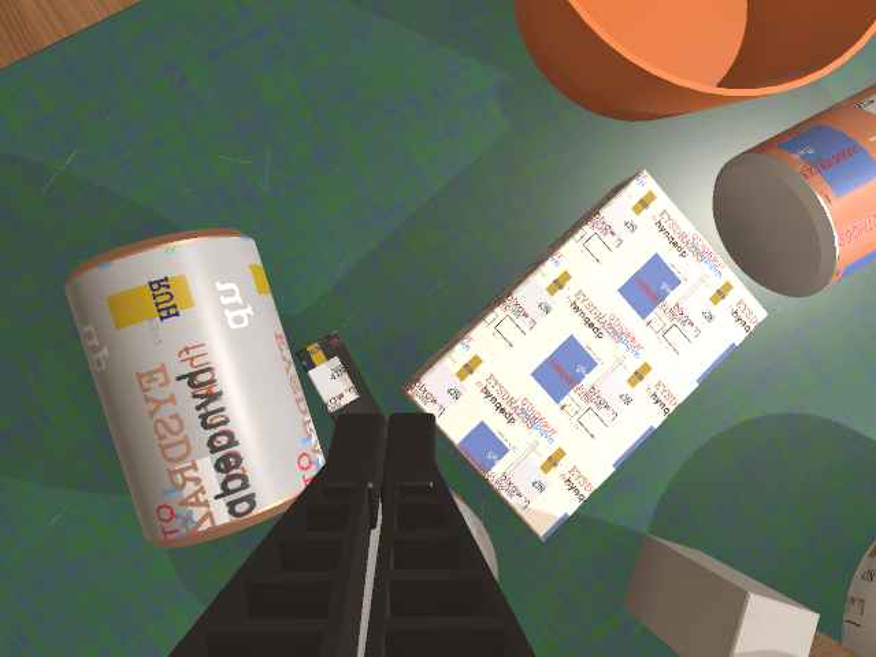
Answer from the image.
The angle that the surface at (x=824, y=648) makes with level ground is 90 deg.
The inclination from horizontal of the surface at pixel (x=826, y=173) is 22 deg.
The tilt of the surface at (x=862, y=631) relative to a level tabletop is 83 deg.
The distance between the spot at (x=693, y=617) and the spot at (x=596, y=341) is 122 millimetres.
